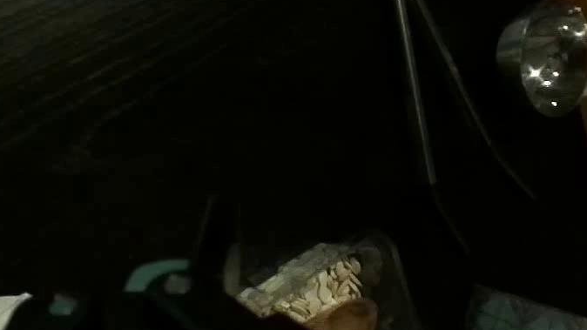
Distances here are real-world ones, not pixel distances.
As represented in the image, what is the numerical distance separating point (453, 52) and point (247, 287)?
31.2 centimetres

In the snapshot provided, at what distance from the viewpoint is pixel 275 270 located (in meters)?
0.545

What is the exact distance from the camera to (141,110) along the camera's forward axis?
468 millimetres

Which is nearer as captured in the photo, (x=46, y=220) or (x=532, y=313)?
(x=46, y=220)

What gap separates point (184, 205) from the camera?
19.40 inches

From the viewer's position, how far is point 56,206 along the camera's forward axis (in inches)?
17.25

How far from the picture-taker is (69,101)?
1.436 ft

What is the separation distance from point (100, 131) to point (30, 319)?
362 millimetres

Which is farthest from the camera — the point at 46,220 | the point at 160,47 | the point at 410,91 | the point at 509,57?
the point at 509,57

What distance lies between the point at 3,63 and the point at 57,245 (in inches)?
5.02

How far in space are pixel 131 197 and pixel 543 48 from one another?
434 mm

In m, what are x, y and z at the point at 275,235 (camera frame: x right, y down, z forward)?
(-0.015, 0.060, 0.543)

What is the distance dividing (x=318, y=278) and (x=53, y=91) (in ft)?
0.825

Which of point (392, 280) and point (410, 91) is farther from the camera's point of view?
point (410, 91)

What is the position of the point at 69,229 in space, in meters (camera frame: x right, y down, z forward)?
(-0.156, 0.045, 0.445)

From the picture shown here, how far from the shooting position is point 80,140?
1.456ft

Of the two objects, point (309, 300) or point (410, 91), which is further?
point (410, 91)

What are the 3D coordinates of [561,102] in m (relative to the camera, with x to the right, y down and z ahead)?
(0.273, -0.064, 0.657)

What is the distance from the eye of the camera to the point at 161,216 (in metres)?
0.483

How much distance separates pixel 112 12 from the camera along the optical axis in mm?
450

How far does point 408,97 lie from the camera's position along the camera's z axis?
597 millimetres

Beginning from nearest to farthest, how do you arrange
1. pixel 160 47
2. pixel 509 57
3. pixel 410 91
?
1. pixel 160 47
2. pixel 410 91
3. pixel 509 57

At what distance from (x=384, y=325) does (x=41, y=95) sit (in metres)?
0.342
